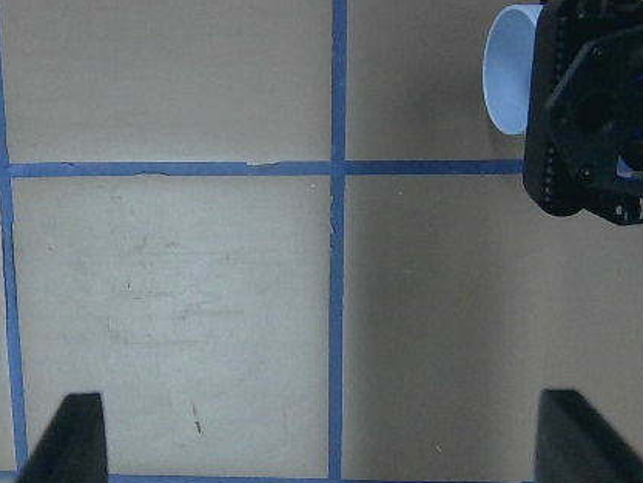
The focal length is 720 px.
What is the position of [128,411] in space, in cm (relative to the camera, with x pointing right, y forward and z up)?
(-14.5, 53.8, -12.8)

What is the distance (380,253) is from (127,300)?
0.613 ft

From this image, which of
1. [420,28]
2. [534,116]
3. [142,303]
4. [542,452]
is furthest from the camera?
[142,303]

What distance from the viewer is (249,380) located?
53.3 cm

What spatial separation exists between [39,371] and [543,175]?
0.398 metres

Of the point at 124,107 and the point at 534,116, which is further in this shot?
the point at 124,107

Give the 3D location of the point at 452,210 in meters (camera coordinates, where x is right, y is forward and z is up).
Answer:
(0.091, 0.510, 0.022)

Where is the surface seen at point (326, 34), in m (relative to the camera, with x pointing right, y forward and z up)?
(0.003, 0.485, 0.139)

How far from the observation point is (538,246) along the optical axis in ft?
1.692

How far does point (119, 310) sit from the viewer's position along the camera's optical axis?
0.523 metres

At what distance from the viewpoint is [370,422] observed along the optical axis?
540mm

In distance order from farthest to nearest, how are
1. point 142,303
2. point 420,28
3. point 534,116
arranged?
point 142,303 > point 420,28 > point 534,116

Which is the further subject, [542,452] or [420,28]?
[420,28]

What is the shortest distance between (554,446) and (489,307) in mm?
392

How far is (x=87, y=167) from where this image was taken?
50.2 centimetres

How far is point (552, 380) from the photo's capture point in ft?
1.757

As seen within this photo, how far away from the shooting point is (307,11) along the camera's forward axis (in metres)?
0.482

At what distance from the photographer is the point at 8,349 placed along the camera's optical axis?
0.527m

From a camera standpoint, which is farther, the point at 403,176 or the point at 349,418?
the point at 349,418

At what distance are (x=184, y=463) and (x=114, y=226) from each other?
189mm

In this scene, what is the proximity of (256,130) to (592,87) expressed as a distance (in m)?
0.266

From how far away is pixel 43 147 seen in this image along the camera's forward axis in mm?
498

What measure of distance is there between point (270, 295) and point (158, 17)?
20.9 cm
